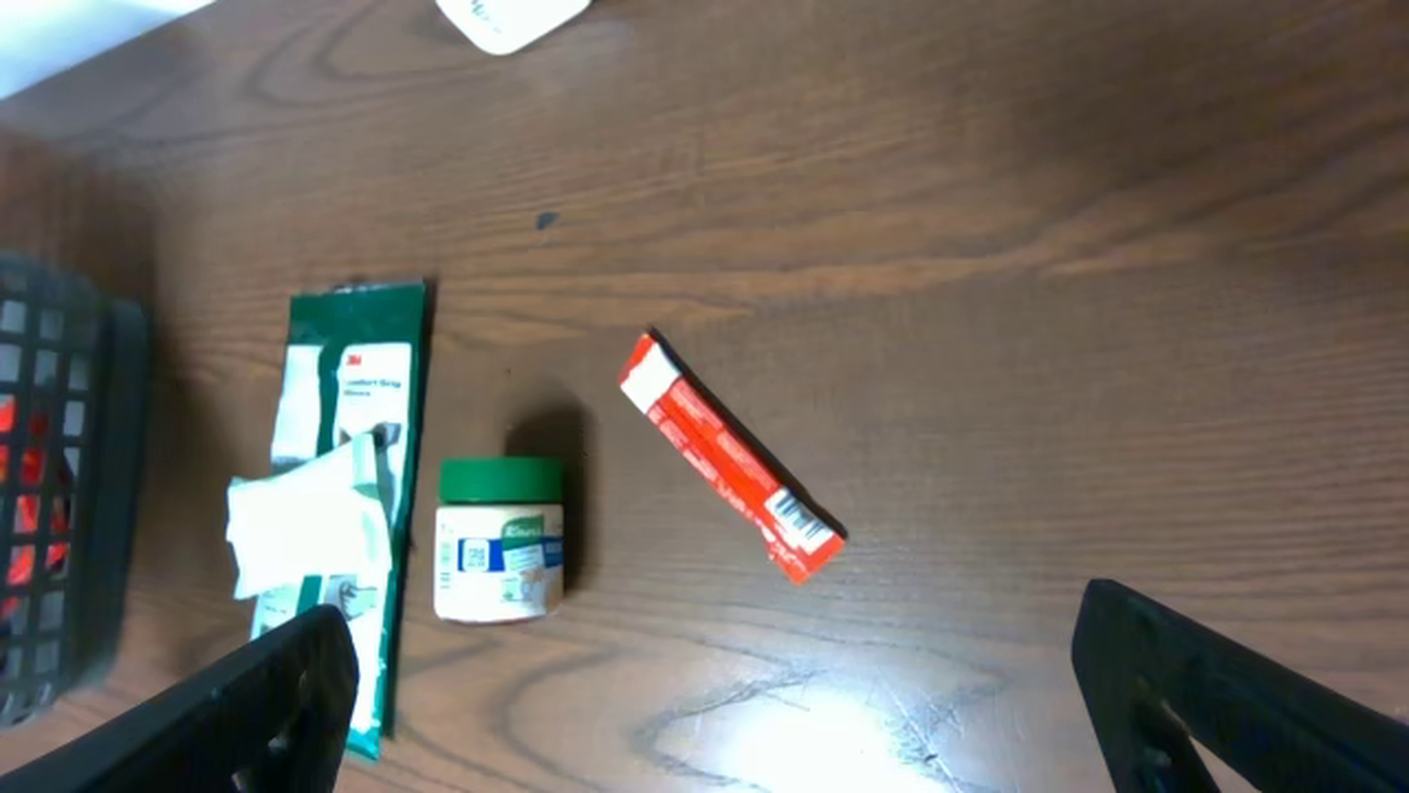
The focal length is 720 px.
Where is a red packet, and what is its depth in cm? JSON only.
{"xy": [804, 540], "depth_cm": 34.4}
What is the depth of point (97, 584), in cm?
55.7
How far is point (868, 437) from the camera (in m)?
0.348
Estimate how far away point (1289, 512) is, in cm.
27.7
